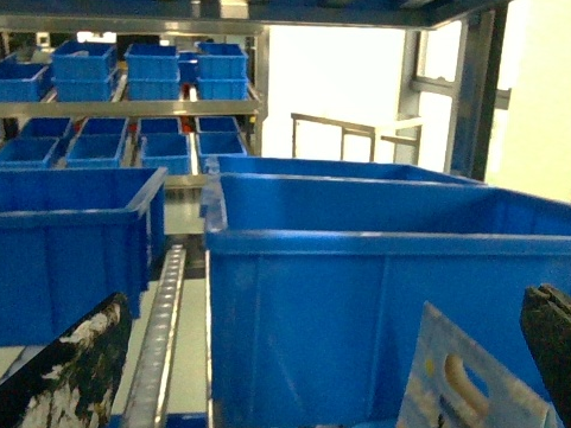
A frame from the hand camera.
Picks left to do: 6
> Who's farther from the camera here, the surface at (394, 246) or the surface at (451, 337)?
The surface at (394, 246).
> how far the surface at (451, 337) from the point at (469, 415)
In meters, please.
0.043 m.
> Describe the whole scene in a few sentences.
Large blue bins fill the middle of the view, with a metal rail running beside them. Behind them, smaller blue bins sit on metal shelves, and there is a bright white area to the right. Dark gripper parts show at the left and right edges, and a light-coloured piece with a round hole stands near the bottom right.
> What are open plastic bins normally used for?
Storing and carrying items
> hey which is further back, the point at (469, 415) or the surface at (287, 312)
The surface at (287, 312).
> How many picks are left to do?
6 picks
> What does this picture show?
It shows blue bins, large ones up close and smaller ones on metal shelving behind, seen from a camera near a gripper.
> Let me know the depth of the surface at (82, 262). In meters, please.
0.582 m.
